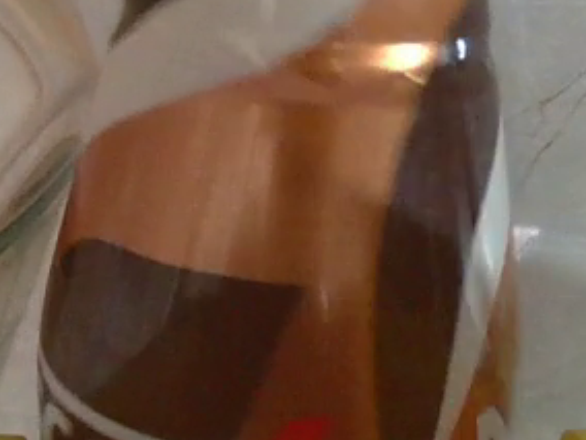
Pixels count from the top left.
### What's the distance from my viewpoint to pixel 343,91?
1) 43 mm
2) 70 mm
2

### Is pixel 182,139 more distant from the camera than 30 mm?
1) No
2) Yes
2

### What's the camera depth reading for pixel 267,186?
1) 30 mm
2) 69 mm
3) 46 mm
2

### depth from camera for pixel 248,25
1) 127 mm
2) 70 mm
2

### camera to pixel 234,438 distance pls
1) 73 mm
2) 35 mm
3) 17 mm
1

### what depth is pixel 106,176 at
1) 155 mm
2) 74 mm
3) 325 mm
2

